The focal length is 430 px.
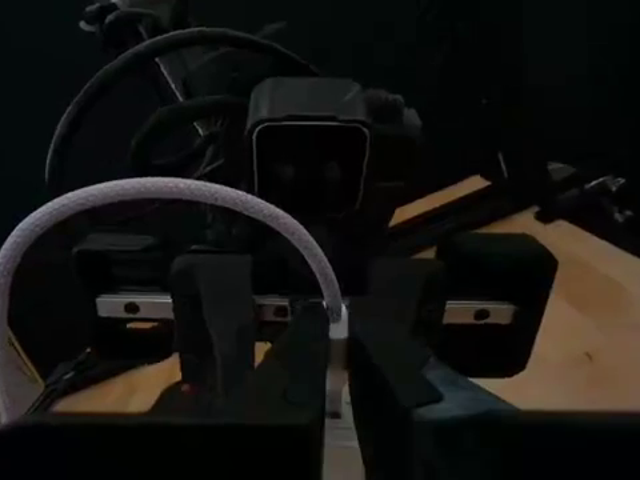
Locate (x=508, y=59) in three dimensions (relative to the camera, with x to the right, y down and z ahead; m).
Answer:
(0.208, -0.200, 0.492)

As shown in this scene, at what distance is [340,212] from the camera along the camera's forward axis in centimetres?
17.9

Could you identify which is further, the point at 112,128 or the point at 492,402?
the point at 112,128

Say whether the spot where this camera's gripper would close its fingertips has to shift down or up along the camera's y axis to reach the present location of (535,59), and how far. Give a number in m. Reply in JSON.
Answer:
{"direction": "up", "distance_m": 0.219}

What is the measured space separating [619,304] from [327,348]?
353 mm

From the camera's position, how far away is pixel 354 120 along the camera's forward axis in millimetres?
153

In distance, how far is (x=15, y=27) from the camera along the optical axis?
94.5 centimetres

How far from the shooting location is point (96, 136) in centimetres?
99.5

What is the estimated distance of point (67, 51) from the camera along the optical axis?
0.960 metres

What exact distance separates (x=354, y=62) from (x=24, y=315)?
113.2 centimetres

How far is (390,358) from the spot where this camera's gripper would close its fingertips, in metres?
0.037

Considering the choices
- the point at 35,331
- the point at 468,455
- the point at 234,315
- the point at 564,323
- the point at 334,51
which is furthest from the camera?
the point at 35,331

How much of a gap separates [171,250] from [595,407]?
27.6 centimetres

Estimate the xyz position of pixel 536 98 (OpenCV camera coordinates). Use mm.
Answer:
(244, -160, 504)

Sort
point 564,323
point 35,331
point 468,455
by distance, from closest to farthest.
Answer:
point 468,455 → point 564,323 → point 35,331

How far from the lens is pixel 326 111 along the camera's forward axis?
15.4 cm

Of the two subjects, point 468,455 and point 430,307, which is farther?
point 430,307

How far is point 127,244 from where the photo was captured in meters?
0.169

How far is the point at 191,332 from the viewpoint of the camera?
0.159 metres

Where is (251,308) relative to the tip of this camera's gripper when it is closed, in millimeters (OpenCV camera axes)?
(-27, 4, 40)

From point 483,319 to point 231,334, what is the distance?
0.332 ft

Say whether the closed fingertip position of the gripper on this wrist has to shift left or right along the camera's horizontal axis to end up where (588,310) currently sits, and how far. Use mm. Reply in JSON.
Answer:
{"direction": "right", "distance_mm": 209}

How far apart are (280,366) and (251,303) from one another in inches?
3.23

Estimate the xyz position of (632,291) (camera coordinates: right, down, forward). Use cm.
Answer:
(24.4, 4.0, 35.2)

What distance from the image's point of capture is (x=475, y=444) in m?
0.042

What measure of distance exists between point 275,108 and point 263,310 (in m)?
0.073

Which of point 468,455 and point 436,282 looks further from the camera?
point 436,282
